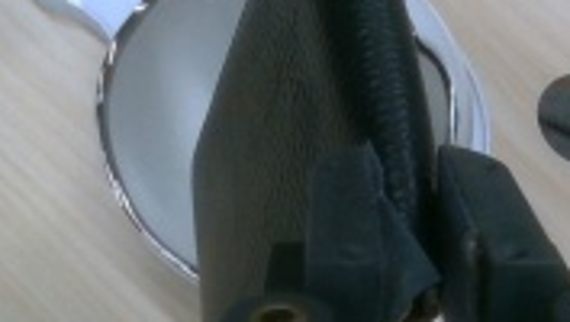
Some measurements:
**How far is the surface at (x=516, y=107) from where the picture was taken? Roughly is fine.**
Somewhere near 0.34 meters.

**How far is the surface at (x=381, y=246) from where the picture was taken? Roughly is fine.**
Somewhere near 0.08 meters.

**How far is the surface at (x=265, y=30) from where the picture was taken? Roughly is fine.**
Somewhere near 0.17 meters.

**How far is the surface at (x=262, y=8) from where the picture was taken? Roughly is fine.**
Somewhere near 0.17 meters.

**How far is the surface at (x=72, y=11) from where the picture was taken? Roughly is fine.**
Somewhere near 0.35 meters.

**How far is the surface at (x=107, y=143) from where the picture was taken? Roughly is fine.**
Somewhere near 0.26 meters.

